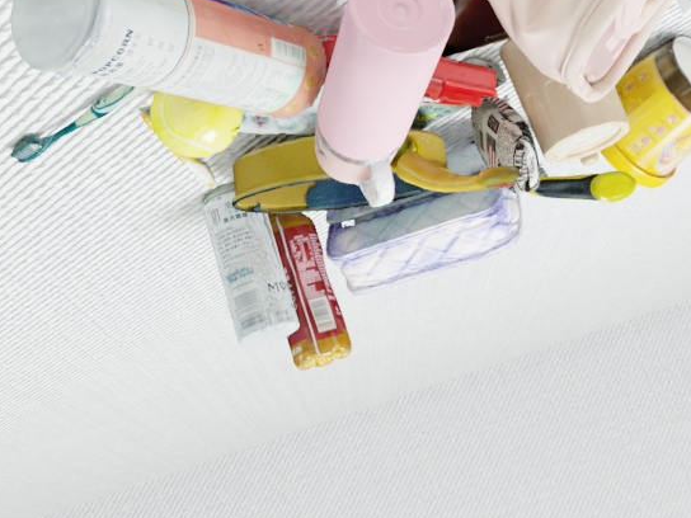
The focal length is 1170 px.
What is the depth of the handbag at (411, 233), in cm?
115.9
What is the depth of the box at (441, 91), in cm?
92.8
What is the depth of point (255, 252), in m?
1.061
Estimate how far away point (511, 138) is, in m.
1.009
